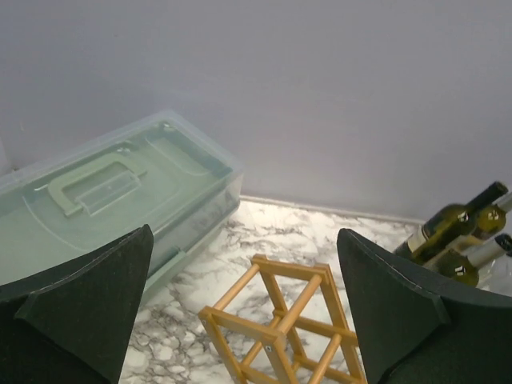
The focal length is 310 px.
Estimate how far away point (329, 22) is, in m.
0.488
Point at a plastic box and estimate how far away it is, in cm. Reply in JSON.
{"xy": [154, 172], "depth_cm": 45.6}
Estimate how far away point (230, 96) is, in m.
0.574
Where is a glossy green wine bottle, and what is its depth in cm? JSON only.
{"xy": [422, 242], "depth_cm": 70.2}
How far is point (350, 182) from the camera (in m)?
0.777
